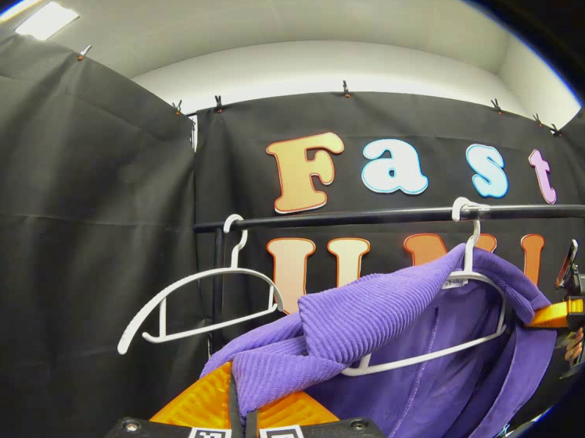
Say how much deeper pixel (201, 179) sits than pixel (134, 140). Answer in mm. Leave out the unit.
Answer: 319
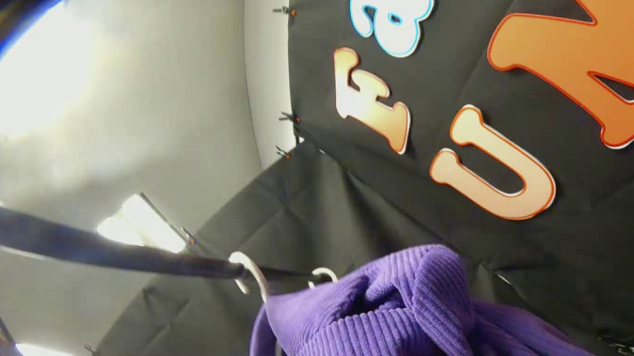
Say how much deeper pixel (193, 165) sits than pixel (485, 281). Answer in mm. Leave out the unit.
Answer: 1196
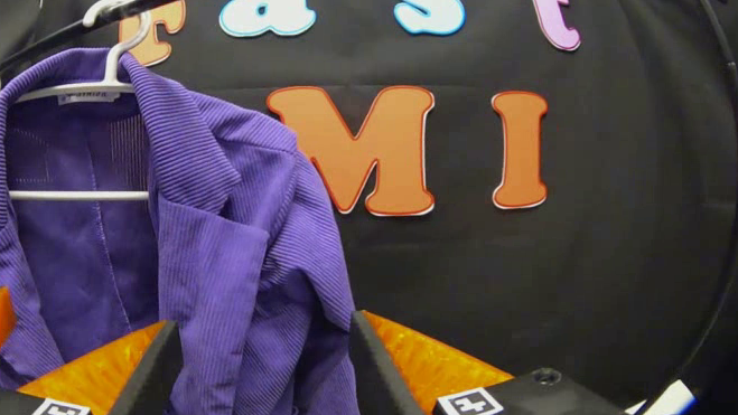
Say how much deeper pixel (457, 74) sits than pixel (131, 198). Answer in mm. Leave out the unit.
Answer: 542
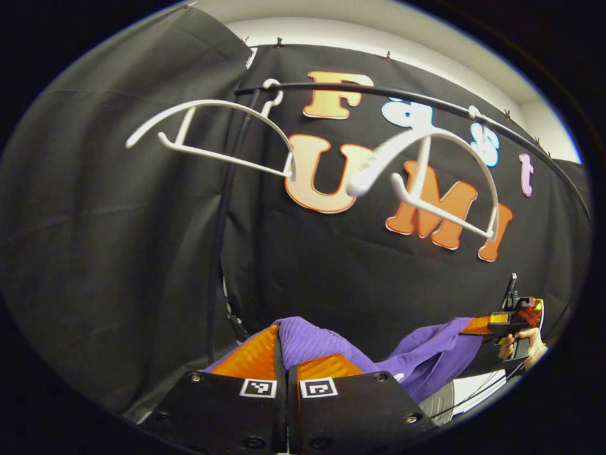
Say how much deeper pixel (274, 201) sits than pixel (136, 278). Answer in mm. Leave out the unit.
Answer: 326
